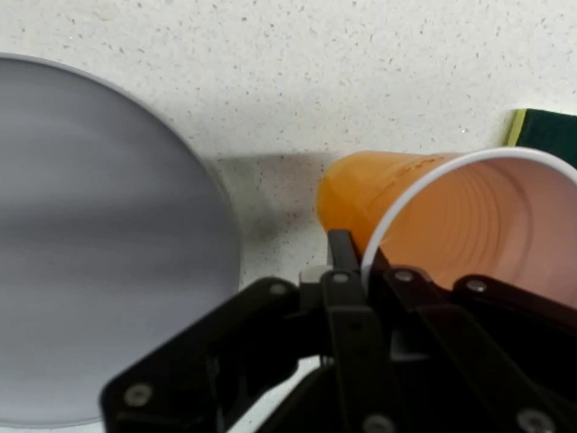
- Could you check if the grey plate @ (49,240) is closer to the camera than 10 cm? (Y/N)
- N
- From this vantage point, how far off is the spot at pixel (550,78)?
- approx. 30.1 cm
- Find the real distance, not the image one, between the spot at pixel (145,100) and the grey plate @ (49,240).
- approx. 11.2 cm
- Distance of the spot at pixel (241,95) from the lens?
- approx. 26.9 cm
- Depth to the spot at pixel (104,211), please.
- approx. 27.8 cm
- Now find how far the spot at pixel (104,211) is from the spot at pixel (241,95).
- approx. 11.5 cm
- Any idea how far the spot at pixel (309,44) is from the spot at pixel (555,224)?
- approx. 16.6 cm
